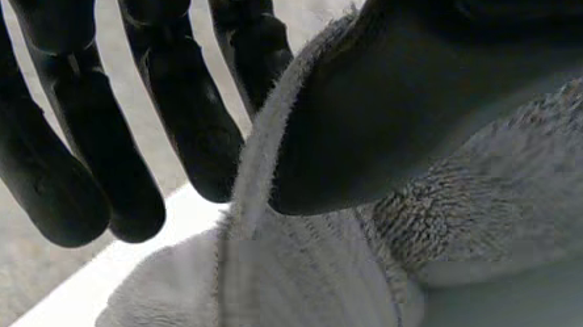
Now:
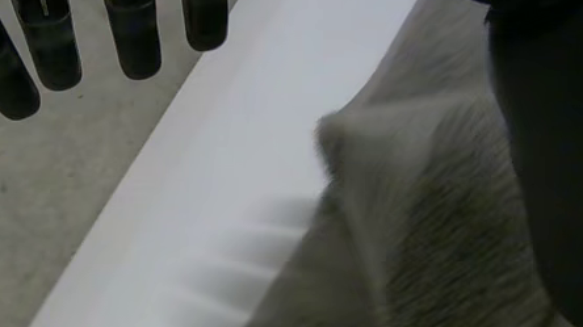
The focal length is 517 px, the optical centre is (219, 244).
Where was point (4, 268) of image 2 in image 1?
[30, 250]
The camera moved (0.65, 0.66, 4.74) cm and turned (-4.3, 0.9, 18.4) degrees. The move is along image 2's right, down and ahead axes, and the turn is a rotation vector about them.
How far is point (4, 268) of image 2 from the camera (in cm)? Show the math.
In image 1: (30, 250)
Lens distortion: small
Without the rotation = (30, 250) rotated by (4.3, -0.9, -18.4) degrees = (27, 273)
Shift in x = 27 - 4 = 23 px
Pixels from centre = 27 - 219 = -192 px
Depth = (focal length × move right - pixels from centre × move ahead) / shift = (517 × 0.65 - (-192) × 4.74) / 23 = (336.05 - (-910.08)) / 23 = 1246.13 / 23 = 54.2 cm
